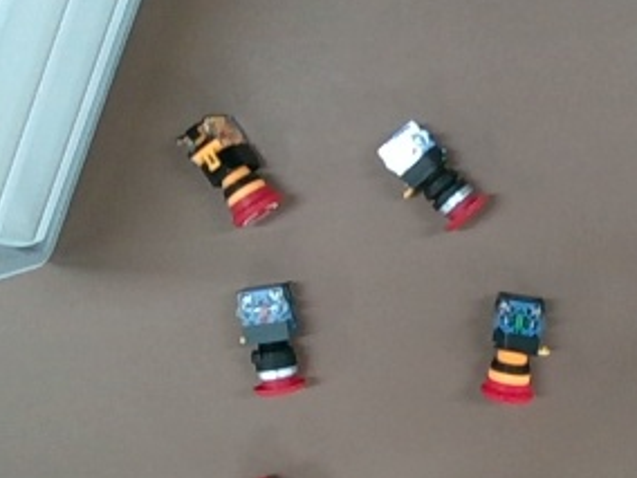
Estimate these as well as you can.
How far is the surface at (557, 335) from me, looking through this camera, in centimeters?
61.6
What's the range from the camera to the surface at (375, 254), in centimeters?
63.3
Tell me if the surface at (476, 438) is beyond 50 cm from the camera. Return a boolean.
True
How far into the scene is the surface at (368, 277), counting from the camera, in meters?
0.636
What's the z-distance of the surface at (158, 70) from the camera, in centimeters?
64.6
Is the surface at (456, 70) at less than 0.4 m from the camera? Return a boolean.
False
